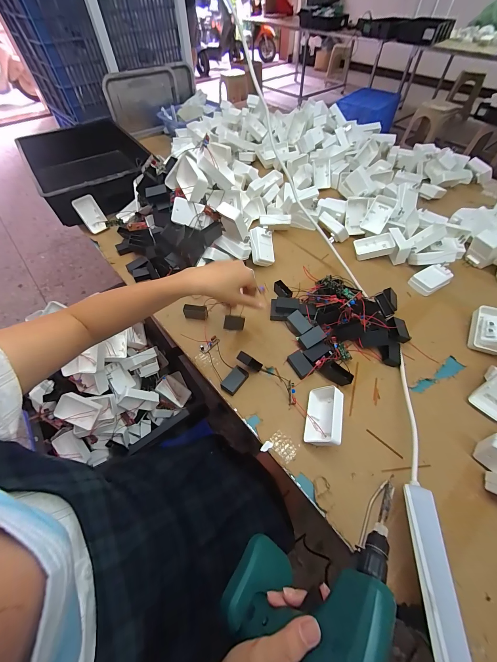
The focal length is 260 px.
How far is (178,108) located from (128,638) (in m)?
1.51

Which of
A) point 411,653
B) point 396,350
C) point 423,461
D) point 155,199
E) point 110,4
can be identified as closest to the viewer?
point 423,461

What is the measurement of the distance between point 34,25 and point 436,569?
1.79 meters

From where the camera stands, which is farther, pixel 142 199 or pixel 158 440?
pixel 158 440

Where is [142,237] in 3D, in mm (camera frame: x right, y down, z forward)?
(-275, -243, 666)

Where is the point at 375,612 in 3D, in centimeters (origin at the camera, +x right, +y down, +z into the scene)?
(9.6, 21.2, 19.2)

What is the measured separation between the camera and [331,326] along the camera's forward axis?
1.725ft

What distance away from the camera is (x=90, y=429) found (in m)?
0.59

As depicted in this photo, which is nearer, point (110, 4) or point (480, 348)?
point (480, 348)

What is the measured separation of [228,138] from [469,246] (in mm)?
837

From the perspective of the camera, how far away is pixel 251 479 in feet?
1.69

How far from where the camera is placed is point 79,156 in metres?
1.00

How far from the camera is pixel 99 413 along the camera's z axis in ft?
2.01

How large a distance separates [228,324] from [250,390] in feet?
0.43

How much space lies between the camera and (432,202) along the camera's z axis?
2.789ft

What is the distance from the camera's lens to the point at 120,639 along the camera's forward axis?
0.686 ft

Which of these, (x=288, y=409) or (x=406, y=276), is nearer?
(x=288, y=409)

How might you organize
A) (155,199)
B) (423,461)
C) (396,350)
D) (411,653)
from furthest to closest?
(411,653)
(155,199)
(396,350)
(423,461)

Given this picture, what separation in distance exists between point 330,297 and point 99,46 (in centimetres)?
140.3

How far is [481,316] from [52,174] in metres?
1.46

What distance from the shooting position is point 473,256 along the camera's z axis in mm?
646

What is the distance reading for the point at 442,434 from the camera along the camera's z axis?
1.400 feet

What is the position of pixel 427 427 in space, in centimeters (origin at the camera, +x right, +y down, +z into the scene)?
(30.3, 16.4, 43.3)
